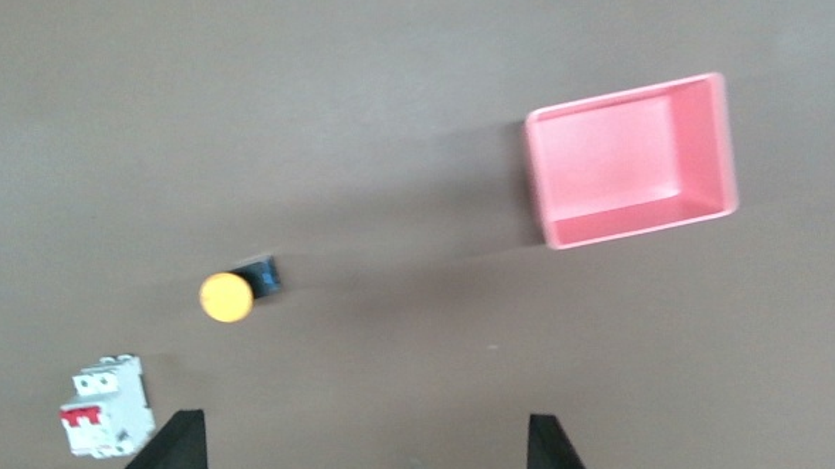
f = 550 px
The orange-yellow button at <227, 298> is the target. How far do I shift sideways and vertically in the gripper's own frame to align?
Move 12.6 centimeters to the left and 2.3 centimeters down.

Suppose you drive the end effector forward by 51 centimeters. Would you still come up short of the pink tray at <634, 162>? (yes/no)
No

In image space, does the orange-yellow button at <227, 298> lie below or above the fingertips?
In the picture, the orange-yellow button at <227, 298> is above the fingertips.

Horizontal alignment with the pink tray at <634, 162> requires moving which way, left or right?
Hmm, right.

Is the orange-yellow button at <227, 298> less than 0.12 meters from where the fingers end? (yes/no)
No

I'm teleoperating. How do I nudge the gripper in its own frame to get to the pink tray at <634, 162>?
Using the gripper's own axes, the move from the fingertips to the pink tray at <634, 162> is 21.3 centimeters to the right, 8.1 centimeters up and 32.8 centimeters forward.

